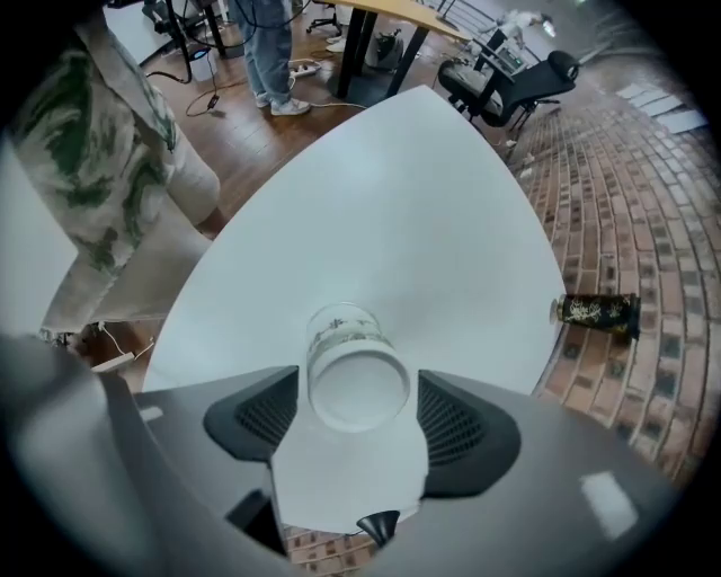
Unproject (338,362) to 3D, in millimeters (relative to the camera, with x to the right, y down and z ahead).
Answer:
(-10, 33, 71)

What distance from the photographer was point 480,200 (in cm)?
19.5

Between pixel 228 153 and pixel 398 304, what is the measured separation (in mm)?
1430

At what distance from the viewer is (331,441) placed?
0.16 m

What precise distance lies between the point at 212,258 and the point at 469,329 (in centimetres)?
30.6

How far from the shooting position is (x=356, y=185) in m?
0.16

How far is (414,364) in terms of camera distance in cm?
18.2

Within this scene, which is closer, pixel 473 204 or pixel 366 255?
pixel 366 255

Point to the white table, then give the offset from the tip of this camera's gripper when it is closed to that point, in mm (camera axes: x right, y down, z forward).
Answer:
(417, 214), offset (71, -133, 70)

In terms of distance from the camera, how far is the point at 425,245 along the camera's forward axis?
180mm

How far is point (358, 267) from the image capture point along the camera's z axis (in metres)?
0.17

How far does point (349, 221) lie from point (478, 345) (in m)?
0.23

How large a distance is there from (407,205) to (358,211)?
5.6 cm

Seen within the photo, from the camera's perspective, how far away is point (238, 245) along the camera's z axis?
14.1cm

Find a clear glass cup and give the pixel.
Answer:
(352, 366)

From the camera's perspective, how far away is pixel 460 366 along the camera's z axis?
197 mm

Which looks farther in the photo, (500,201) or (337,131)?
(500,201)

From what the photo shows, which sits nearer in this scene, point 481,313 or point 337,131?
point 337,131

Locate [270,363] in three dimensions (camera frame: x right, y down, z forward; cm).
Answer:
(-8.9, 7.7, 14.9)
